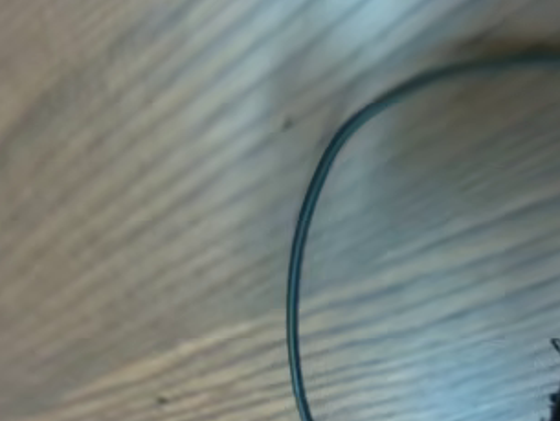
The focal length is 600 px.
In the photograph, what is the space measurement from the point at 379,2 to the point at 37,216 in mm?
163

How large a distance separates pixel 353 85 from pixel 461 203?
54 mm

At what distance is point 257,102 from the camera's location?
0.21 m

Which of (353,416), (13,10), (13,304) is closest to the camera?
(13,10)

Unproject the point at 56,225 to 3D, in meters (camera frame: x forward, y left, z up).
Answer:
(0.250, 0.095, -0.006)

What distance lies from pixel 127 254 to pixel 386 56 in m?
0.13

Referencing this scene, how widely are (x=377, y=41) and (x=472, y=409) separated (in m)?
0.14

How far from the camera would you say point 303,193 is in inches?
8.55

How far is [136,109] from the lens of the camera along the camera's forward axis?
0.22 metres

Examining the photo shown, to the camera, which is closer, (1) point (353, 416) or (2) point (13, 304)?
(1) point (353, 416)

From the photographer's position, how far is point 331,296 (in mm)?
229

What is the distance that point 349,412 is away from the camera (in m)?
0.24

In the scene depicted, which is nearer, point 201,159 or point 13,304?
point 201,159

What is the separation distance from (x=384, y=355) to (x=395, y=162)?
3.02 inches

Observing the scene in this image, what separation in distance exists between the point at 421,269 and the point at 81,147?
13.9 cm

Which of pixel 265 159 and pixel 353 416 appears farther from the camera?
pixel 353 416

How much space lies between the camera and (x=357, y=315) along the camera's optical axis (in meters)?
0.23

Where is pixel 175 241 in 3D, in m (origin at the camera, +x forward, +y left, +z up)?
(0.238, 0.042, -0.012)

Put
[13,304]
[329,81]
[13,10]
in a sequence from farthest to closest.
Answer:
[13,304]
[13,10]
[329,81]

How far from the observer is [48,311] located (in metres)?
0.27

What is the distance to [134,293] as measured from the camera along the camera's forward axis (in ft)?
0.82

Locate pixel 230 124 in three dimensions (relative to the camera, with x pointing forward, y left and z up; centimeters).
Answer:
(21.5, 1.8, 3.1)

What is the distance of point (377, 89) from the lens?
198 millimetres
